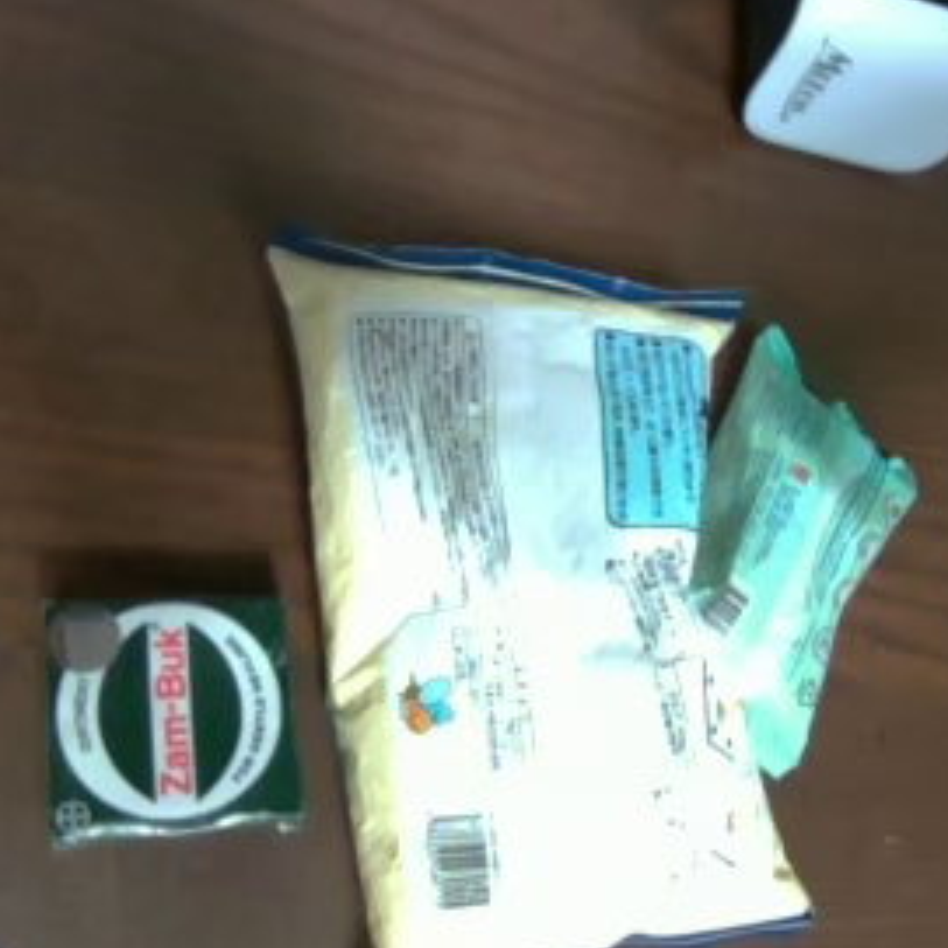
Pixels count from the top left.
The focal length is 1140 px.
If this photo were flipped left to right, which half would the white scanner appear in, left or right?

Left.

Which vertical line of a 3x3 composition grid lies closer to the small green square Zam-Buk tin @ x=173, y=666: right or left?

Left.

If the robot kept only the right half of the image, would the white scanner still be visible?

Yes.

